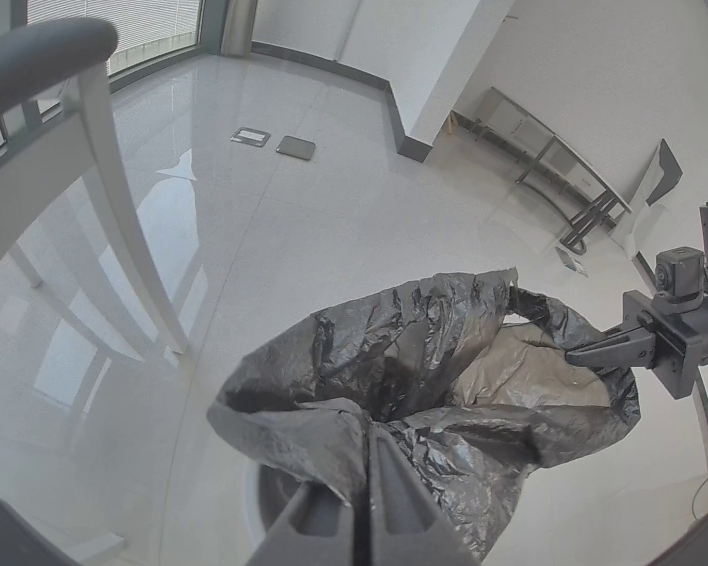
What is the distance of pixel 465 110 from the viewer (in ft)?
6.285

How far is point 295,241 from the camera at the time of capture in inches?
24.62

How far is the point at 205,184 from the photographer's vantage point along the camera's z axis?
0.635 metres

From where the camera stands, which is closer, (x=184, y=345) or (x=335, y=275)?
(x=184, y=345)

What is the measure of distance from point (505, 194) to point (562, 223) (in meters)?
0.627

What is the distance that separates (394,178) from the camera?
977mm

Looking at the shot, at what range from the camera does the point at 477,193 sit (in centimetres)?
120.7

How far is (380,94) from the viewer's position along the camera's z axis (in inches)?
68.28

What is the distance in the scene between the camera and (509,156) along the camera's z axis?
6.738 feet

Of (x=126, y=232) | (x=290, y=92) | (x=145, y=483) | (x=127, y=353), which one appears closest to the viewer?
(x=126, y=232)

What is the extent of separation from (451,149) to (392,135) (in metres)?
0.447

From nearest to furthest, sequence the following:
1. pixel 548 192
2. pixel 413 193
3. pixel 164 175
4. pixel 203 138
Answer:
pixel 164 175
pixel 203 138
pixel 413 193
pixel 548 192

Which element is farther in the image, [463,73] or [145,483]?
[463,73]

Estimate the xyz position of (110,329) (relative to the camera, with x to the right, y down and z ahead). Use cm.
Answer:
(-42.8, 7.8, 36.0)

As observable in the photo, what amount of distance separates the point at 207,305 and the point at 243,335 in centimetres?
9.2

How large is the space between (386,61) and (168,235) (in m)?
2.075

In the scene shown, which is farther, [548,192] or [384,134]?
[548,192]

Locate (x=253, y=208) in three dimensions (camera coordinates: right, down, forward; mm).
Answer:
(-255, -191, 642)

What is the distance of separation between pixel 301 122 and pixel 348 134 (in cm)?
21.4

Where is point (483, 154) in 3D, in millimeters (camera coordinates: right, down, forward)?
(945, -944, 1723)

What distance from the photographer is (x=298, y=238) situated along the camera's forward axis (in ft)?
2.080

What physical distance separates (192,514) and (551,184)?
3.095 meters

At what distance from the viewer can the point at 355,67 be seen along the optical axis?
5.688 feet
